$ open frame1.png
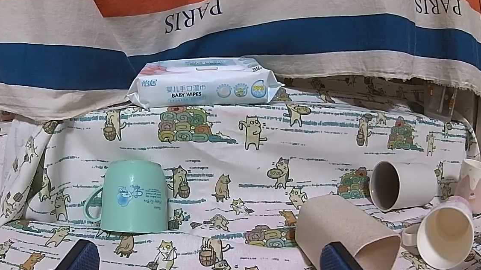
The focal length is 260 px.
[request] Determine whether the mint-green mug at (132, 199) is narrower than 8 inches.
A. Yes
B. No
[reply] A
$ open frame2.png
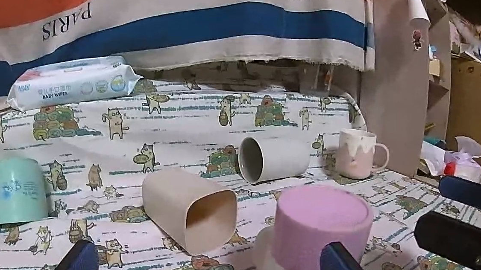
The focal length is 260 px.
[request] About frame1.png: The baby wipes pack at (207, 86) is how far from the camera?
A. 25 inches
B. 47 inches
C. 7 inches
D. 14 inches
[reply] D
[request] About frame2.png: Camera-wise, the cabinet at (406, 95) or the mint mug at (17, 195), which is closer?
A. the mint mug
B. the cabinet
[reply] A
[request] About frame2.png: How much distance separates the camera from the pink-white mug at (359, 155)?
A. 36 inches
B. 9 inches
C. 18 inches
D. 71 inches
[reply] C
